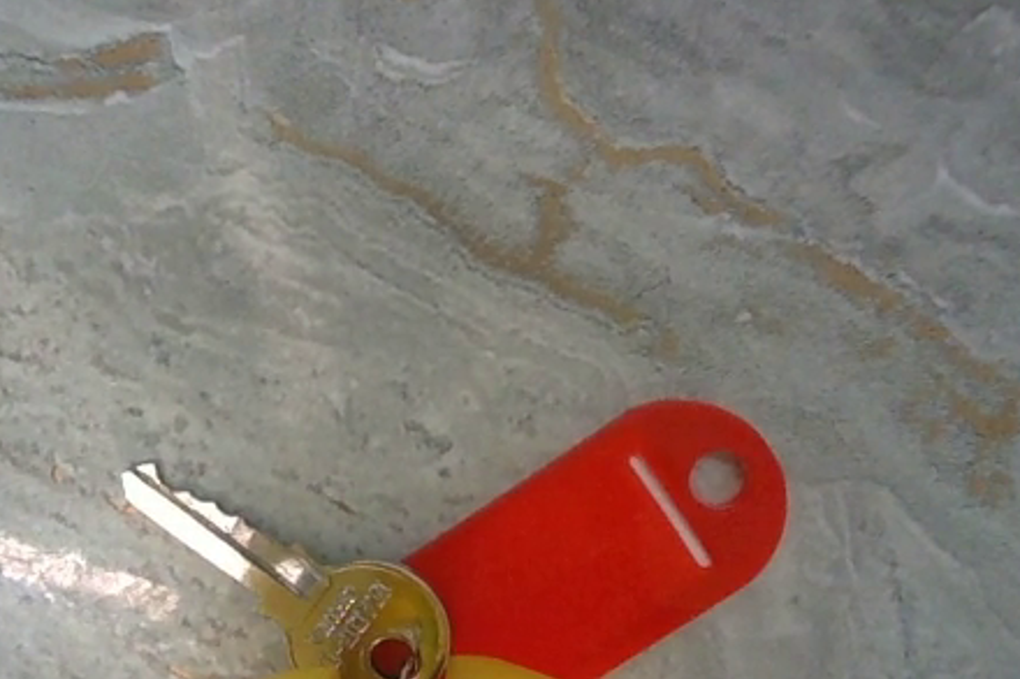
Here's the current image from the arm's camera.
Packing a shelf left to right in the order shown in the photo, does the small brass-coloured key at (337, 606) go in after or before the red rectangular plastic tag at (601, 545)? before
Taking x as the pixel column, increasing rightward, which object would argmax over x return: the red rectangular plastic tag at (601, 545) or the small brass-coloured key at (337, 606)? the red rectangular plastic tag
